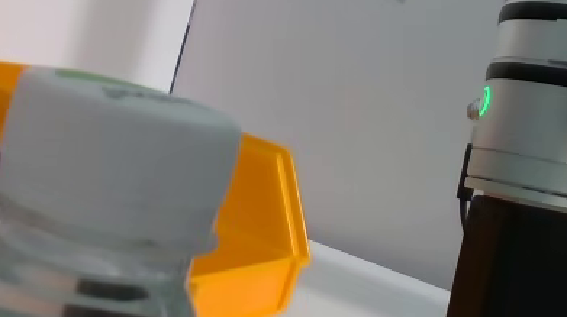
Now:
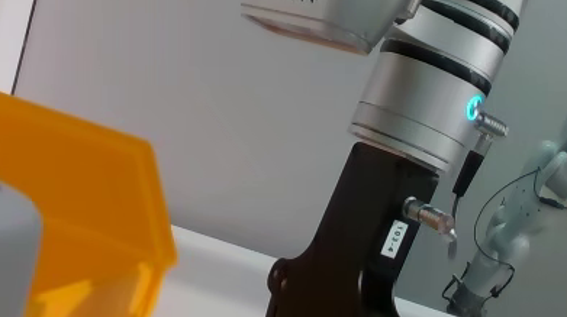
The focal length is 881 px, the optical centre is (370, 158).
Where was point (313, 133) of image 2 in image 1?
[441, 154]
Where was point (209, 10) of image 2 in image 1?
[346, 35]
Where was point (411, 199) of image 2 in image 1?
moved
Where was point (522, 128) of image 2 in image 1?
out of view
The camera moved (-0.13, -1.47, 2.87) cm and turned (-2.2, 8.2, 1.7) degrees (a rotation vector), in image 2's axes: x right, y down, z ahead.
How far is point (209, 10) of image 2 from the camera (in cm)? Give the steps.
Same point in image 1: (346, 35)
Lens distortion: small
Corrected for the turn = (346, 35) rotated by (2.2, -8.2, -1.7) degrees = (214, 1)
Disparity in y = 1 − 10 = -9 px, too small to triangulate
Estimated depth ≈ 82.4 cm
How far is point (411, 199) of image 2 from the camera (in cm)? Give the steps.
Same point in image 1: it moved, so can't triangulate
Estimated depth ≈ 42.0 cm
